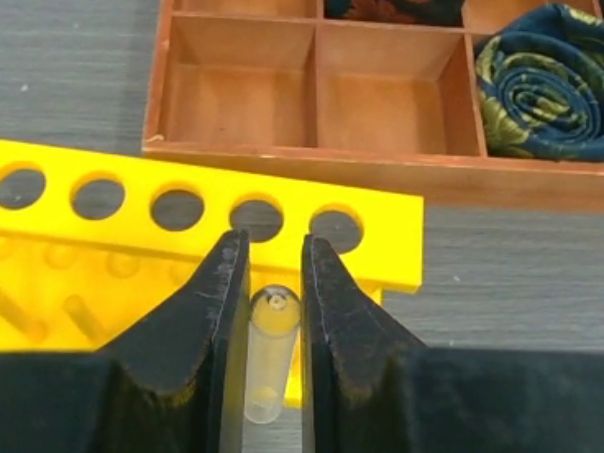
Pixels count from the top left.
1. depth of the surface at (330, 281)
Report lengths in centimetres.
I'd estimate 11.4 centimetres.
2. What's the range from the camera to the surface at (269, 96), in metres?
The surface at (269, 96) sits about 0.382 metres away.
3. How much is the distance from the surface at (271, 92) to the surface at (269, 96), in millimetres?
Somewhere around 3 millimetres.
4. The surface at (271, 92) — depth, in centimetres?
I'd estimate 38.3 centimetres.
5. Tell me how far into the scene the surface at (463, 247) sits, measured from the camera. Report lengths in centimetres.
The surface at (463, 247) sits about 35.8 centimetres away.
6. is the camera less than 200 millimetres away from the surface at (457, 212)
No
